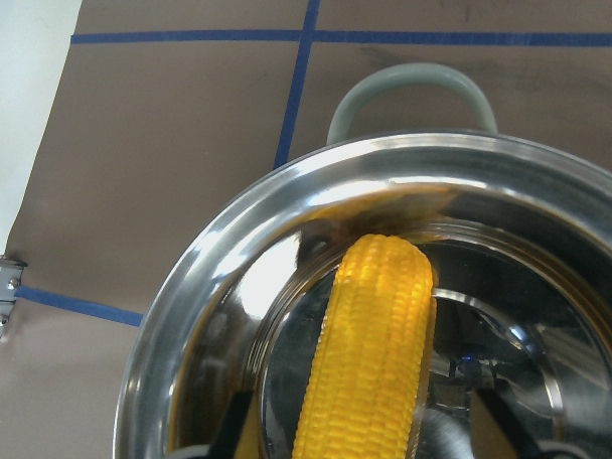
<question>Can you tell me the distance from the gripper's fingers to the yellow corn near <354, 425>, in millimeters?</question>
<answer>The Euclidean distance from the gripper fingertips to the yellow corn near <354, 425> is 45 mm.</answer>
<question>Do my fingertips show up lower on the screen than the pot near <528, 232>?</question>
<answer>Yes.</answer>
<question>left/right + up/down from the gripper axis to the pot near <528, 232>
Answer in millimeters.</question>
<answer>The sideways and vertical offset from the gripper's axis to the pot near <528, 232> is 73 mm right and 58 mm up.</answer>
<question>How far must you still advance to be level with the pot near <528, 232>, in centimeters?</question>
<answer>Along where the gripper points, the separation between its tips and the pot near <528, 232> is 4.0 cm.</answer>
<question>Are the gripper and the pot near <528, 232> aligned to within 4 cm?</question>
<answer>no</answer>
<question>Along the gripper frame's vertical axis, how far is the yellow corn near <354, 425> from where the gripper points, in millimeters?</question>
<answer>The TCP, moving up or down in the gripper frame to center on the yellow corn near <354, 425>, needs to go 25 mm down.</answer>
